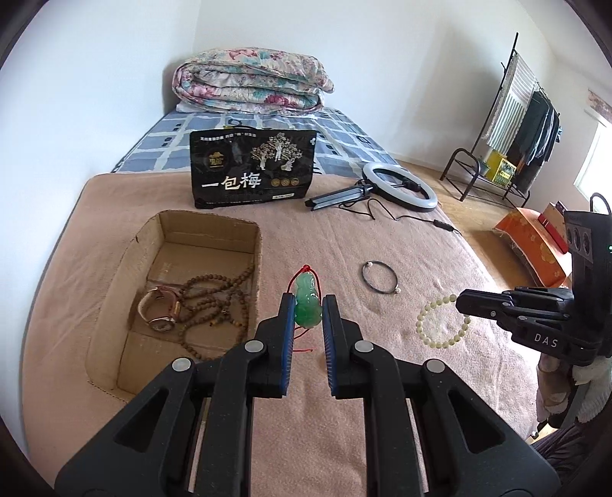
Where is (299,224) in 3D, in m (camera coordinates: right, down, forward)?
(-0.014, -0.030, 0.441)

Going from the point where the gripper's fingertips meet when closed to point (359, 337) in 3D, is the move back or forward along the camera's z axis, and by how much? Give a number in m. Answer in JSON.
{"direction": "back", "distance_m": 0.044}

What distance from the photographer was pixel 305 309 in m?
0.115

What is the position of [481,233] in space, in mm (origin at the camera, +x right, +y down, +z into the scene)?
(1250, -51, 1347)

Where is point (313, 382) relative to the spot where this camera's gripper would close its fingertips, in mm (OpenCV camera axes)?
(8, 133, 110)

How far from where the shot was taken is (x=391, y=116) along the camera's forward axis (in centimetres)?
159.3

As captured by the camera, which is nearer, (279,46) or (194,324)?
(194,324)

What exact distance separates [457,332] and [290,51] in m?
1.615

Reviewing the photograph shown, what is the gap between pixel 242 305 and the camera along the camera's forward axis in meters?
0.286

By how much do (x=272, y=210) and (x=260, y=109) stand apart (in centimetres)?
76.2

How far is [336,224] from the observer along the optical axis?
0.466 meters

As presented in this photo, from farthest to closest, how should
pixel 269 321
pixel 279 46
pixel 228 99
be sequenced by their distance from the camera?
pixel 279 46
pixel 228 99
pixel 269 321

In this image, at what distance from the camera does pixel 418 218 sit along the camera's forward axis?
573 mm

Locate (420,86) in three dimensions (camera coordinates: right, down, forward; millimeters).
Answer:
(897, -1219, 1408)

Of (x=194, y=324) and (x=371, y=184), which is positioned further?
(x=371, y=184)

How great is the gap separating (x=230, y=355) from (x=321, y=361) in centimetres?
22.4

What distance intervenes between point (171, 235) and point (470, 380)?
53.7 cm

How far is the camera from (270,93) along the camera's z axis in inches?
36.32

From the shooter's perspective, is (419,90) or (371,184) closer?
(371,184)

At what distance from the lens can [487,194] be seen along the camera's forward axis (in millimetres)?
2007

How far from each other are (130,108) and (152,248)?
586mm

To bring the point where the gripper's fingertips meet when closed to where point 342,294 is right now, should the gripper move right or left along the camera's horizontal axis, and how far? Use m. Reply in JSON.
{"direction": "right", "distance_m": 0.054}

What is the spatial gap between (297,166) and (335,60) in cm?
132.5

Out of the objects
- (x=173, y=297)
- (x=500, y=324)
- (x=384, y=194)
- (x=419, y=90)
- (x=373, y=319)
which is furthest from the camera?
(x=419, y=90)

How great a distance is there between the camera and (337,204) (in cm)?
52.0

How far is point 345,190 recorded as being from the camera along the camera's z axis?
520mm

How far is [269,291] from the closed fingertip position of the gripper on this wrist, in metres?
0.202
